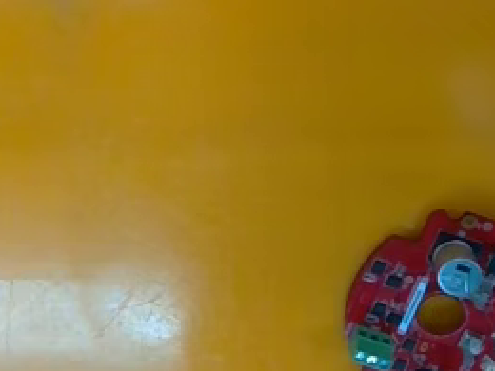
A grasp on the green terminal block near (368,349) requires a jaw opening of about 2 cm.
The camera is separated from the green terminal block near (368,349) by 30 cm.
